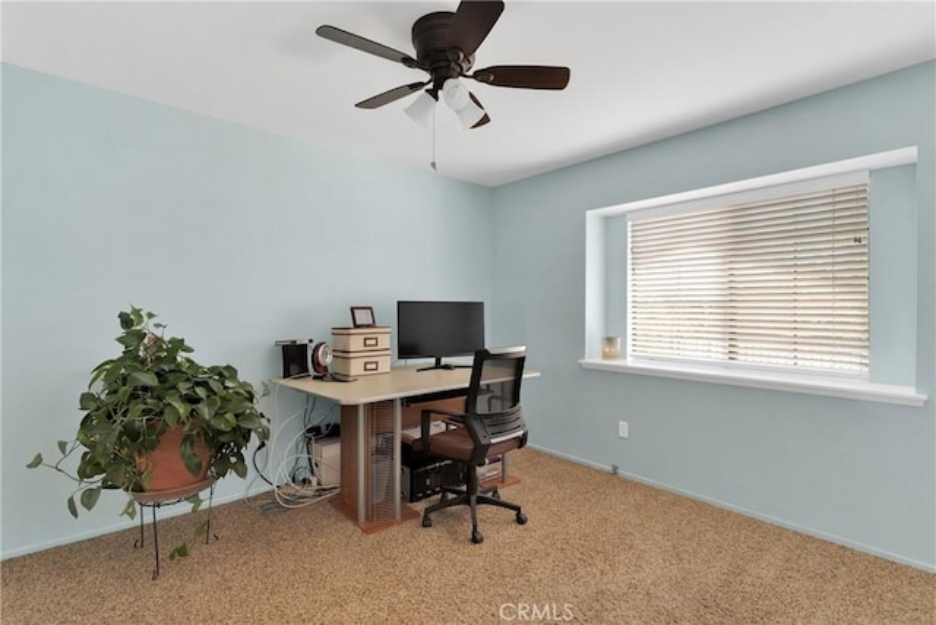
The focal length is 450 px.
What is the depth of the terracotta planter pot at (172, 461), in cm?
190.8
